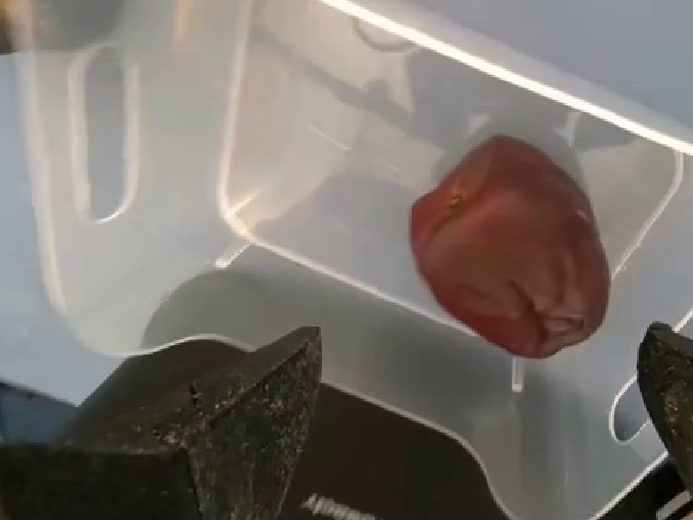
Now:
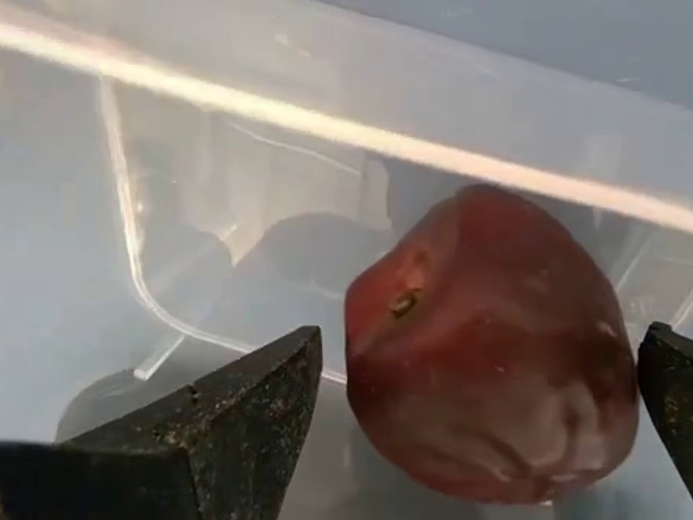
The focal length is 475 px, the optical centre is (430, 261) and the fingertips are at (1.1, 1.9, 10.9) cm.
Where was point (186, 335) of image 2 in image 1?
[251, 242]
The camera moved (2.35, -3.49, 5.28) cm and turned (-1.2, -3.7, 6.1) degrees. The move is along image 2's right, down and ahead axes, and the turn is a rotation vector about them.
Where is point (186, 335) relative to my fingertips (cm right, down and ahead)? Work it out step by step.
Match in image 1: (251, 242)
Lens distortion: small
With the camera's turn undone = (251, 242) rotated by (1.2, 3.7, -6.1) degrees = (284, 250)
Shift in x = 284 - 186 = 98 px
Pixels from centre = 284 - 430 = -146 px
Depth = (focal length * move right - pixels from centre * move ahead) / shift = (475 * 2.35 - (-146) * 5.28) / 98 = (1116.25 - (-770.88)) / 98 = 1887.13 / 98 = 19.3 cm
Right of the camera = (x - centre x) * depth / focal length = (186 - 430) * 19.3 / 475 = -9.9 cm
Down from the camera = (y - centre y) * depth / focal length = (335 - 261) * 19.3 / 475 = 3.0 cm
From the fingertips = (right, down, depth) - fingertips = (-9.9, 3.0, 19.3) - (1.1, 1.9, 10.9) = (-11.0, 1.1, 8.4) cm
Between the fingers? no
